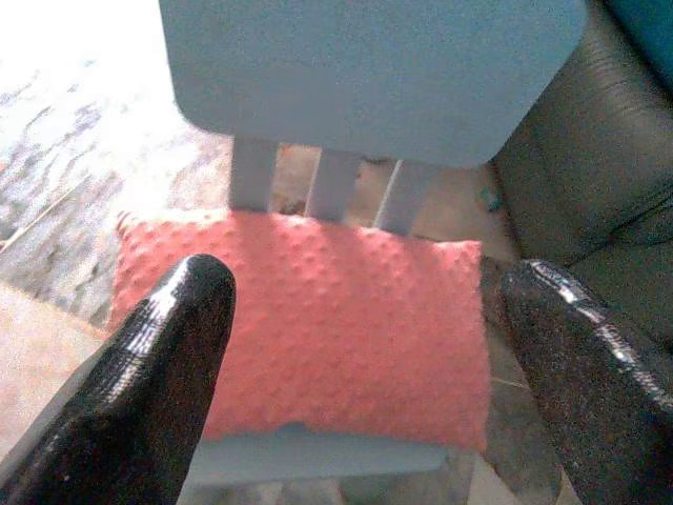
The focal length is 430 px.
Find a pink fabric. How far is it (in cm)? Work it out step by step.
Pixel: (359, 334)
Edge pixels: (297, 421), (306, 218)
Size in the image = sqrt((306 - 297)^2 + (421 - 218)^2) = 203 px
Real size ≈ 21.5 cm
Distance from the camera = focal length * real size / size in the image = 430 * 21.5 / 203 = 45.5 cm
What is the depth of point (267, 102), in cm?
39.6
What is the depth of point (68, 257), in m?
0.792
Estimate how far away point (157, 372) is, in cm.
6.2
